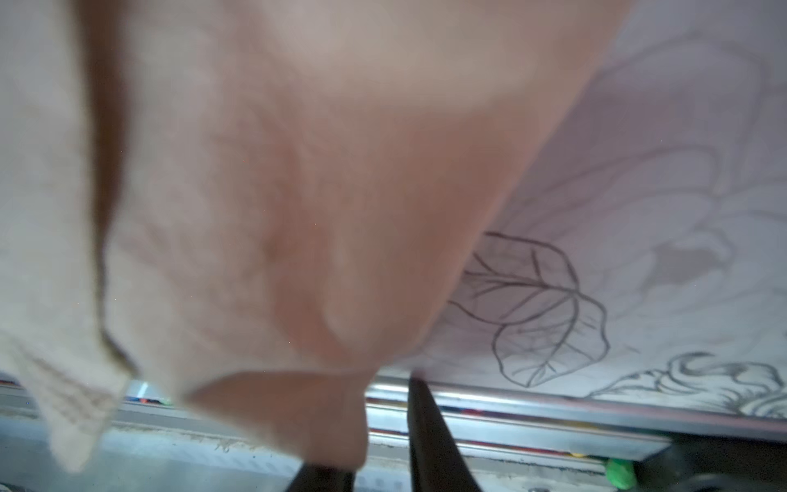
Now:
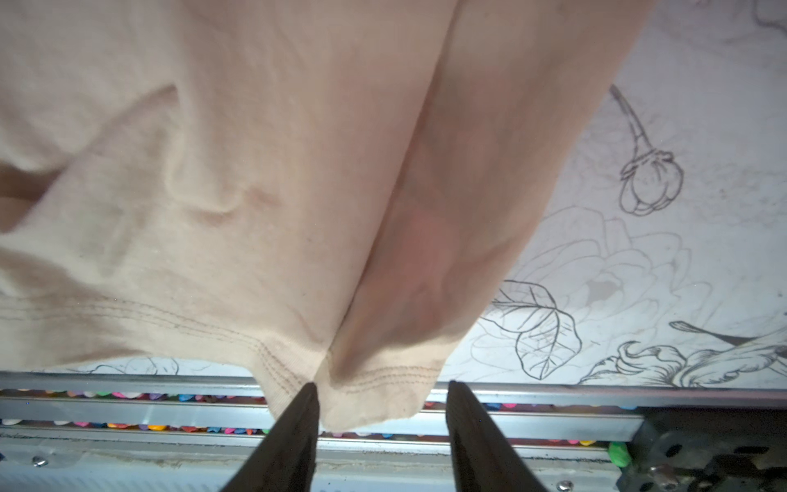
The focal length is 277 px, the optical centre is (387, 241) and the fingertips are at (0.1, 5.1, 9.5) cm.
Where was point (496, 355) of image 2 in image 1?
[460, 351]
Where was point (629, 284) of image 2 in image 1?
[748, 258]
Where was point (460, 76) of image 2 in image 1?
out of view
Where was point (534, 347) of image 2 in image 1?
[525, 347]
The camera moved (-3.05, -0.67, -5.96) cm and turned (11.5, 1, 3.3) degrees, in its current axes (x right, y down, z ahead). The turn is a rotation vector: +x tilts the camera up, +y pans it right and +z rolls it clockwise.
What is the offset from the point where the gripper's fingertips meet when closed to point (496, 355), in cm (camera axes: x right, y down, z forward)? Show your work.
Match in image 1: (460, 351)
Lens distortion: small
Corrected for the turn = (460, 351) rotated by (-11.5, -1, -3.3) degrees = (471, 416)
Shift in y = 416 - 355 = 61 px
Pixels from centre = 416 - 241 = 175 px
Depth = (focal length × move down - pixels from centre × move ahead) / shift = (277 × (-0.67) - 175 × (-5.96)) / 61 = (-185.59 - (-1043)) / 61 = 857.41 / 61 = 14.1 cm
Right of the camera ≈ 5.6 cm
Down from the camera ≈ 5.4 cm
From the fingertips = (right, down, depth) - fingertips = (5.6, 5.4, 14.1) - (0.1, 5.1, 9.5) = (5.5, 0.3, 4.6) cm
Is that point where the fingertips would close? no
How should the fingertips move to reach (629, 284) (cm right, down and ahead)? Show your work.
Match in image 1: (748, 258)
Lens distortion: small
Corrected for the turn = (748, 258) rotated by (-11.5, -1, -3.3) degrees = (746, 293)
Shift in x = 746 - 629 = 117 px
Pixels from centre = 746 - 387 = 359 px
Depth = (focal length × move right - pixels from centre × move ahead) / shift = (277 × (-3.05) - 359 × (-5.96)) / 117 = (-844.85 - (-2139.64)) / 117 = 1294.79 / 117 = 11.1 cm
Right of the camera ≈ 9.8 cm
Down from the camera ≈ 1.6 cm
From the fingertips = (right, down, depth) - fingertips = (9.8, 1.6, 11.1) - (0.1, 5.1, 9.5) = (9.7, -3.5, 1.6) cm
Is that point where the fingertips would close? no
